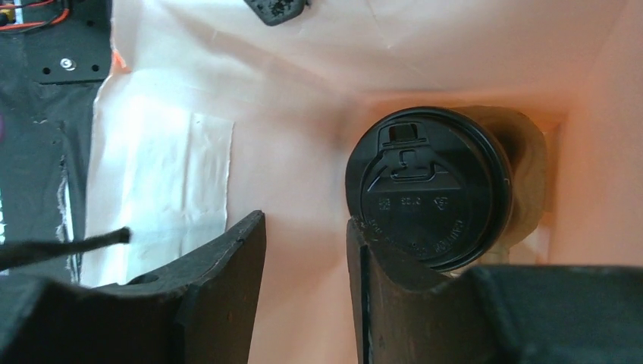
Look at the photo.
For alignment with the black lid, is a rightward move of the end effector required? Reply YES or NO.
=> YES.
